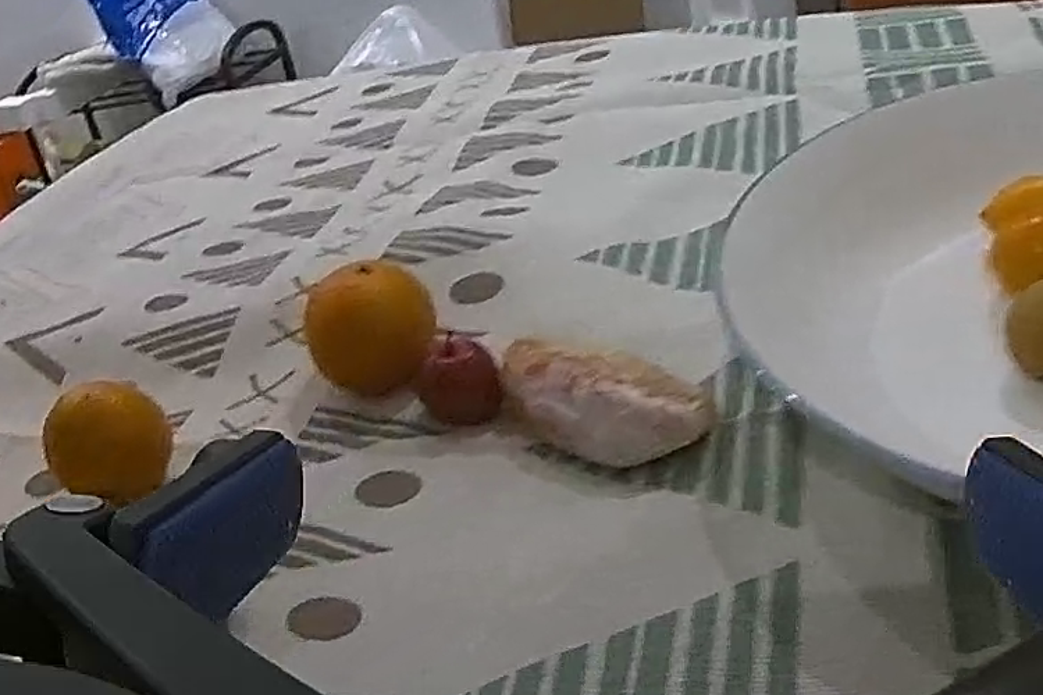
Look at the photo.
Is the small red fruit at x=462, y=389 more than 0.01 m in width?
Yep

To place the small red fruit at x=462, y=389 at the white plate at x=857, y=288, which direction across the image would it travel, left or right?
Right

